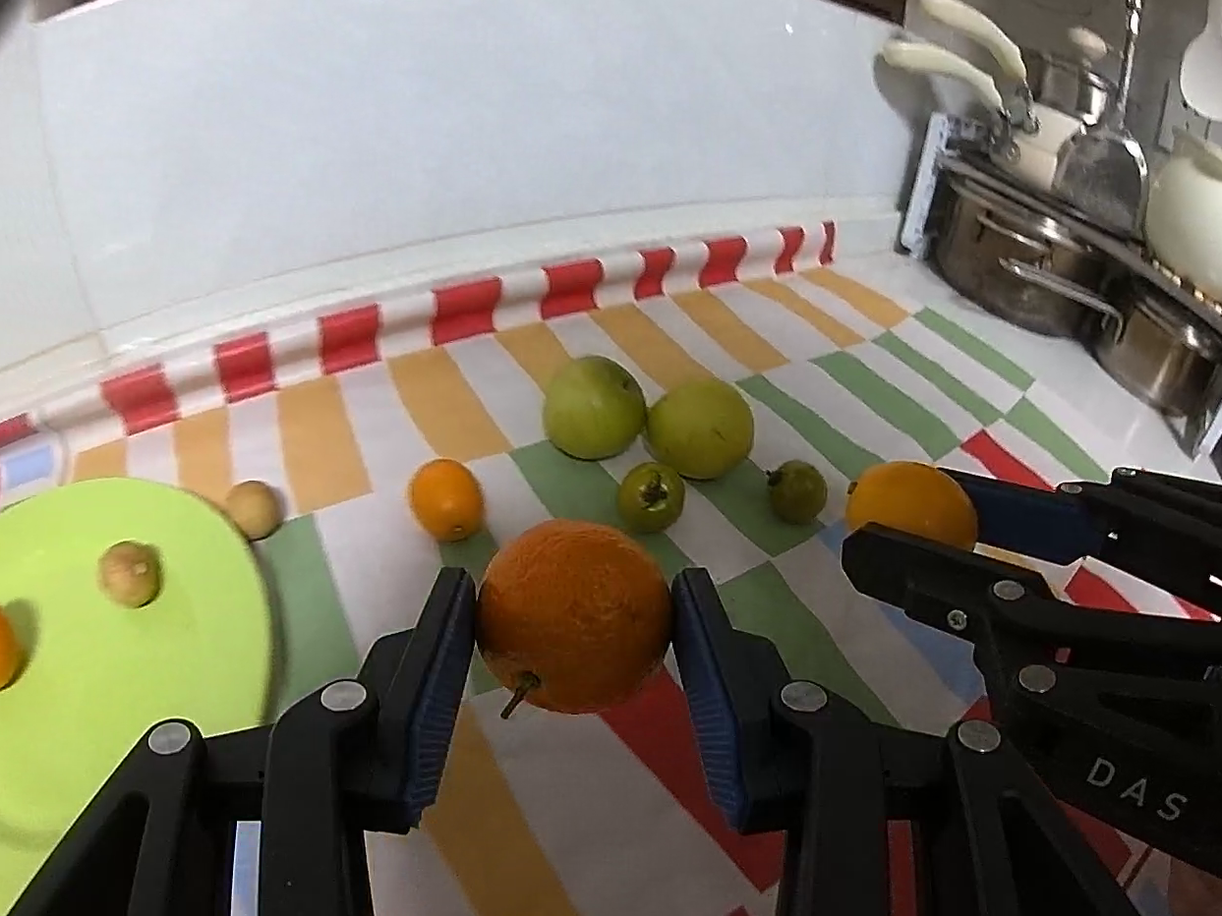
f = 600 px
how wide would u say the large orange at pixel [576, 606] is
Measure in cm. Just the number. 3.8
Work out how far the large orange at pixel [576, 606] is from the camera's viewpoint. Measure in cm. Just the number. 10.9
